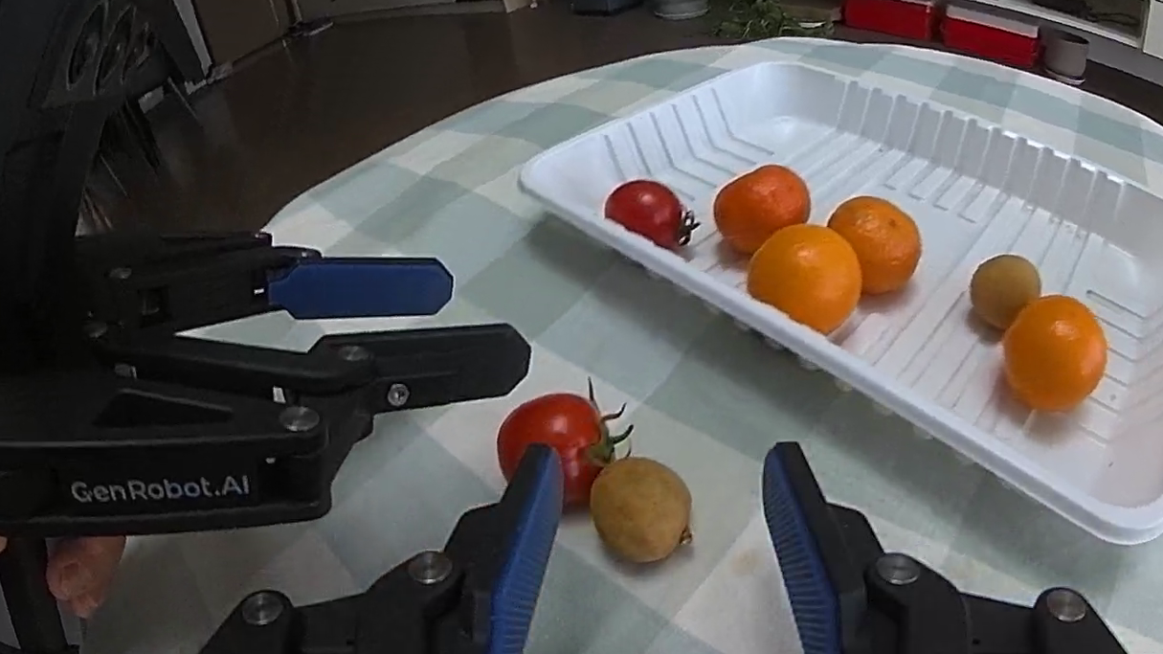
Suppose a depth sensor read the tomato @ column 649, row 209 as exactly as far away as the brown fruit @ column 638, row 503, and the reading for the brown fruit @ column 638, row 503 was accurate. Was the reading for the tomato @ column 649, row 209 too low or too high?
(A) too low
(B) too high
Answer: (A)
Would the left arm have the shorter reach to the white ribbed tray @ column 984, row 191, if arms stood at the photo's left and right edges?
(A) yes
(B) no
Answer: (B)
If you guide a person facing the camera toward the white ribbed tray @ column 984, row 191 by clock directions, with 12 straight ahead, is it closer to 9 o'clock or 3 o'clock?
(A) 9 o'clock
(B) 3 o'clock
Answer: (A)
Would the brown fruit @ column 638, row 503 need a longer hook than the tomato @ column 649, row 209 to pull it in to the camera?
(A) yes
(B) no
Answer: (B)
